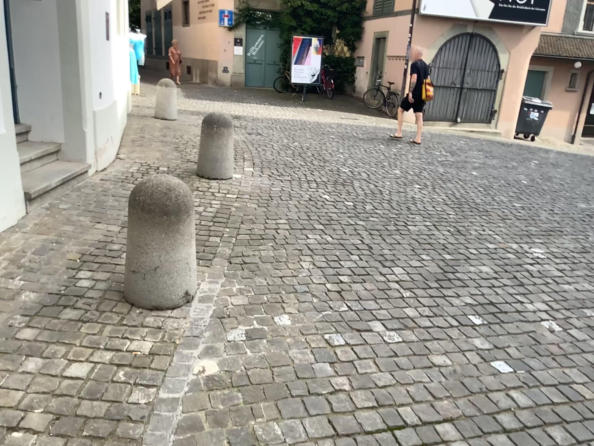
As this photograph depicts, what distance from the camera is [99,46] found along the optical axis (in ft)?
15.7

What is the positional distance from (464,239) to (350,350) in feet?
7.57

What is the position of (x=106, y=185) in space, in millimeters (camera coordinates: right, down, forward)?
(-1755, -354, 4668)

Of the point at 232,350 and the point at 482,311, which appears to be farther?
the point at 482,311

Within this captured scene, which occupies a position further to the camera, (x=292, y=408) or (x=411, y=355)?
(x=411, y=355)

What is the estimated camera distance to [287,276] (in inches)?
127

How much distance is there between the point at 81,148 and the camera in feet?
15.1

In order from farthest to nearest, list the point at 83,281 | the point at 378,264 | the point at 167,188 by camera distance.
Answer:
1. the point at 378,264
2. the point at 83,281
3. the point at 167,188

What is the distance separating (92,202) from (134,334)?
6.88ft

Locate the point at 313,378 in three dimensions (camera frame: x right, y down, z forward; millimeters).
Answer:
(95, 698, 2219)

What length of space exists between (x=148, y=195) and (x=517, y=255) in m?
3.12

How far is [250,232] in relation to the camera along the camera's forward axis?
3926 mm

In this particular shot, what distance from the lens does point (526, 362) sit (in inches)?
101

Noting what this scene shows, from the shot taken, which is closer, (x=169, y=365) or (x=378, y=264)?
(x=169, y=365)

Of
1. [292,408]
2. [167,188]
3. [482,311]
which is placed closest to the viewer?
[292,408]

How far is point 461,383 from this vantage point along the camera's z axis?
2.33 metres

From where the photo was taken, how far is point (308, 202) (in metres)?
4.84

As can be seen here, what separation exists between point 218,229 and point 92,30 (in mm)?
2292

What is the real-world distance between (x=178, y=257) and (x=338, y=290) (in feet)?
3.43

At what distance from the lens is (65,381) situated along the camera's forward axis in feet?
6.64

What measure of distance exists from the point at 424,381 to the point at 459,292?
1138mm

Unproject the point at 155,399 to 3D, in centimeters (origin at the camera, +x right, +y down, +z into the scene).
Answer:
(-55, 71, 198)

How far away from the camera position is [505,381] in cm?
239
